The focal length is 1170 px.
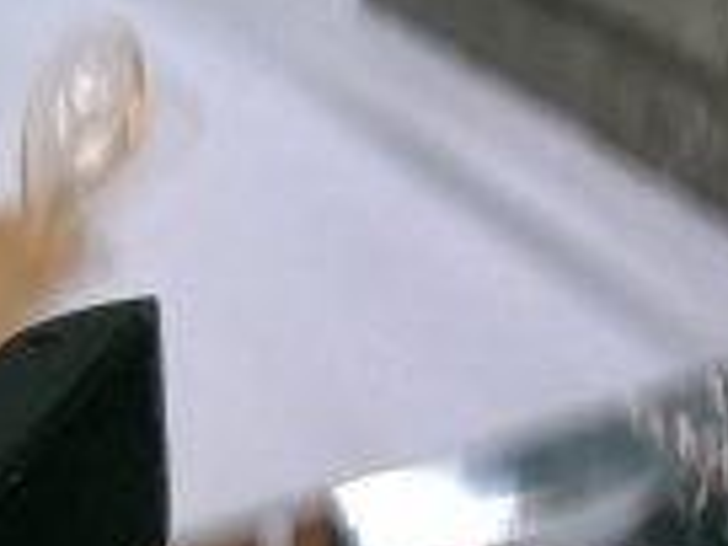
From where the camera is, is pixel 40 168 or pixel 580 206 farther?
pixel 40 168

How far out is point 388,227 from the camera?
22.7 cm

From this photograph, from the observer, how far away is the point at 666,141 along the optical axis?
215mm

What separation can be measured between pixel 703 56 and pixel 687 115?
15mm

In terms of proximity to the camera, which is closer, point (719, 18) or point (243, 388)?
point (719, 18)

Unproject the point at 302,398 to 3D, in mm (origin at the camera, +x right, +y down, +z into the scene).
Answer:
(-10, 22, 202)

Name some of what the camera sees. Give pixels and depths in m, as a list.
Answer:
- blurred fork tines (682,500): 0.173 m

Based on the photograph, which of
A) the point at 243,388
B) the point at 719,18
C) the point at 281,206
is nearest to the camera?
the point at 719,18

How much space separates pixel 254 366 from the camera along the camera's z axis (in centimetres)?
20.8

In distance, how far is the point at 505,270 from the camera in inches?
8.45

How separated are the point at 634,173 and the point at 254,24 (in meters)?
0.10

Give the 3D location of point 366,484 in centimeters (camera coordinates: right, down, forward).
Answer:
(0.1, 3.4, 18.7)

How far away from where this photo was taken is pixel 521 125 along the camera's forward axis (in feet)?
0.79

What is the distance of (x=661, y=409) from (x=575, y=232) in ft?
0.14

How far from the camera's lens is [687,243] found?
8.32 inches

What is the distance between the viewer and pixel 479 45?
24.9 cm

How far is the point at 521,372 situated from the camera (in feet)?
0.65

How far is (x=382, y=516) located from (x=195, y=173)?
0.10 metres
